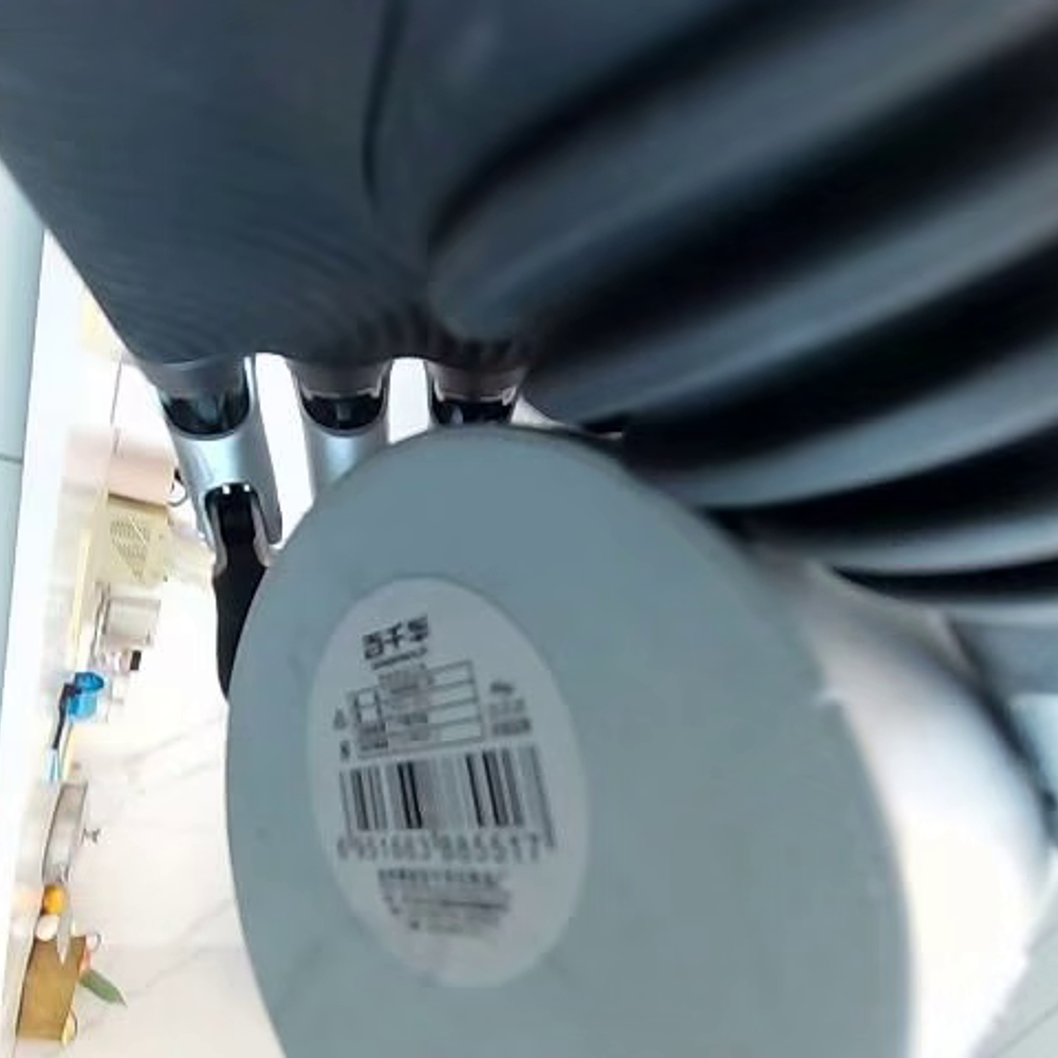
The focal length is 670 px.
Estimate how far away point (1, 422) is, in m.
0.68
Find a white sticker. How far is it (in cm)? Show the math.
Position in the image: (444, 754)
Edge pixels: (447, 583), (447, 981)
Span in pixels = 981 - 583 = 398 px
Real span ≈ 5.1 cm
Distance = focal length * real span / span in pixels = 670 * 5.1 / 398 = 8.6 cm
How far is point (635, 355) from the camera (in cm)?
6.1
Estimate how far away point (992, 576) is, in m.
0.06
